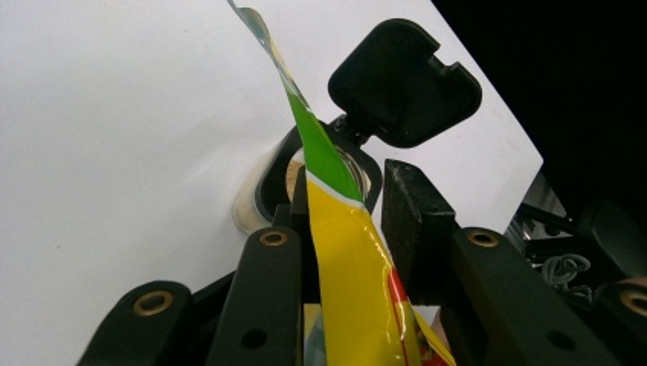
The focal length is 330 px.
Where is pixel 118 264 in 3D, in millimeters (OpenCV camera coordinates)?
(-136, 54, 218)

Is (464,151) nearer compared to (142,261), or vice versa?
(142,261)

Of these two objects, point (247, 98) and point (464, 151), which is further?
point (464, 151)

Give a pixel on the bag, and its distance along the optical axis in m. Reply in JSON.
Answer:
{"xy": [344, 258], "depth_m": 0.080}

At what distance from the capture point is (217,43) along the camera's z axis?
287mm

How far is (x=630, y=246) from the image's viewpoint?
1.286 feet

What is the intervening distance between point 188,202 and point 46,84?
12.1cm

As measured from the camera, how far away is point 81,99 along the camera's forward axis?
0.753 ft

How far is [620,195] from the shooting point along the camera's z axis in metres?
1.123

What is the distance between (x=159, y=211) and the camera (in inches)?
9.33

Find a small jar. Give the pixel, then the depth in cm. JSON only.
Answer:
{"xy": [263, 189], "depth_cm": 19.5}

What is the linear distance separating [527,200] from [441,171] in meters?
1.287

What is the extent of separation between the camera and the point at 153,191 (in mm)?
238

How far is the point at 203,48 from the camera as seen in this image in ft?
0.919

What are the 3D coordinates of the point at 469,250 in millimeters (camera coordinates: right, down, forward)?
(31, 15, 71)

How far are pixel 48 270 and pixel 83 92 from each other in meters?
0.122

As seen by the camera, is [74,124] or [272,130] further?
[272,130]

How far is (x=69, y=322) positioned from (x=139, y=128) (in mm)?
134

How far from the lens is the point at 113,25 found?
0.821 feet
